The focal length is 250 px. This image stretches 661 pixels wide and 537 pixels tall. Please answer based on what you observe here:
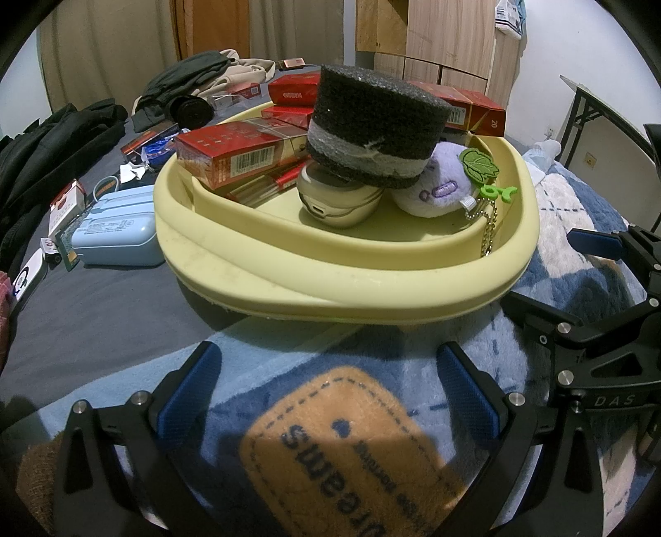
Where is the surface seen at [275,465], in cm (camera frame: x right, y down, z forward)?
(-1.8, 7.3, 7.5)

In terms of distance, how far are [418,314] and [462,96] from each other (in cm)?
13.9

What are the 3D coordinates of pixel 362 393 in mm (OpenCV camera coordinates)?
(15, 48, 92)

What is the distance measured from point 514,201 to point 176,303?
0.213 m

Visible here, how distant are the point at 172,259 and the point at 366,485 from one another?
11.8 cm

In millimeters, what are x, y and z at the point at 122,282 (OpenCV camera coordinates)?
(-133, 6, 131)

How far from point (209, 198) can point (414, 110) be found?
0.344ft

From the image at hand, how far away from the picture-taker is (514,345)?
101mm

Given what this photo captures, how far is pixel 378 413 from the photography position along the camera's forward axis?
0.088 meters

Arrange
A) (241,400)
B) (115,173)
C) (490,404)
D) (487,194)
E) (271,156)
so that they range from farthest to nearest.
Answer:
1. (115,173)
2. (271,156)
3. (487,194)
4. (241,400)
5. (490,404)

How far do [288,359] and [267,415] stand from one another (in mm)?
25

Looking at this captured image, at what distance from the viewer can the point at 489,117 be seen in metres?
0.116

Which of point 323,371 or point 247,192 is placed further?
point 247,192

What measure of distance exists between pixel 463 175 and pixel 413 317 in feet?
0.307

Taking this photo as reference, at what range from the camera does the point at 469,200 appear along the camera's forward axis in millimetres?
119

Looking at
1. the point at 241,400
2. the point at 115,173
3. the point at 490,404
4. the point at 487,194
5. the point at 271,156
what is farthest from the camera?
the point at 115,173

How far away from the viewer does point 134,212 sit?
133mm

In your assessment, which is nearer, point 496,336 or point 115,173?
point 496,336

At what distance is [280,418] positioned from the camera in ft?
0.284

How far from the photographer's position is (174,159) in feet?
0.485

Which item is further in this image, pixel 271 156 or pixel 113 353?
pixel 271 156

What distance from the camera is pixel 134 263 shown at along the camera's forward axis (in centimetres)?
13.6

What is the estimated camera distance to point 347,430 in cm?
8.3
